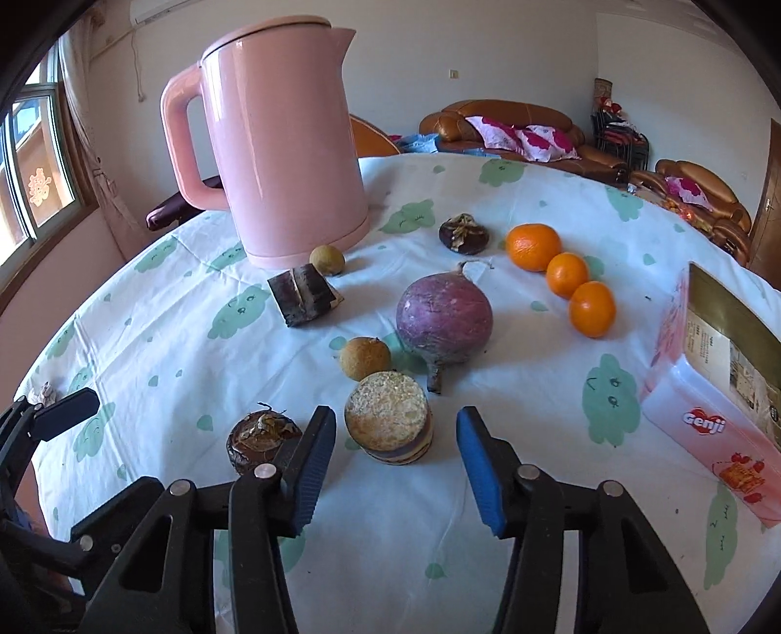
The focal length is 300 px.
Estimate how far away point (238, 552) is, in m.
0.045
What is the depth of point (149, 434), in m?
0.143
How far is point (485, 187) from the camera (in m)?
0.269
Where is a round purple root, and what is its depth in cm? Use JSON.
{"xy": [443, 317], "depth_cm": 14.0}
